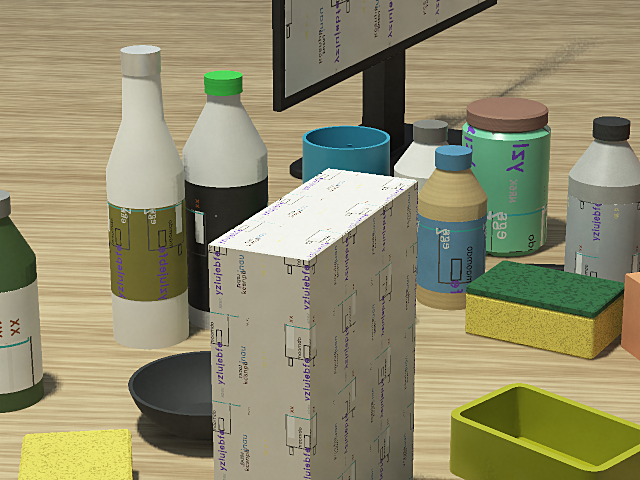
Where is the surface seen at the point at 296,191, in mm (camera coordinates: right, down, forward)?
(-14, -28, 971)

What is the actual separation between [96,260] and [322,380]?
0.63 metres

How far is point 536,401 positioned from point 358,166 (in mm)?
381

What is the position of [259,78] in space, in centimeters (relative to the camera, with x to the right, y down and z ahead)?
(-7.7, -20.7, 214.0)

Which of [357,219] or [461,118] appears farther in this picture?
[461,118]

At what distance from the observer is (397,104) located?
178.0 centimetres

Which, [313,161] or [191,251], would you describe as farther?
[313,161]

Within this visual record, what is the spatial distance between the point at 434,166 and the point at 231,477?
55.6 centimetres

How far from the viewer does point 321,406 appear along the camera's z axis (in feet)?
2.96

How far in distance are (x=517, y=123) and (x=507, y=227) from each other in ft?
0.31

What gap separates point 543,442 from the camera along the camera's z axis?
44.66 inches

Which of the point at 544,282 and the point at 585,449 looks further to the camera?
the point at 544,282

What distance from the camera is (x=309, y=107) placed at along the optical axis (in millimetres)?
2001

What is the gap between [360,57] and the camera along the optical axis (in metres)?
1.65

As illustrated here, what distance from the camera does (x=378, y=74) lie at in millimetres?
1740

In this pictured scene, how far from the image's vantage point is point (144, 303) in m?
1.29

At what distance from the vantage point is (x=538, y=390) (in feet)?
3.71
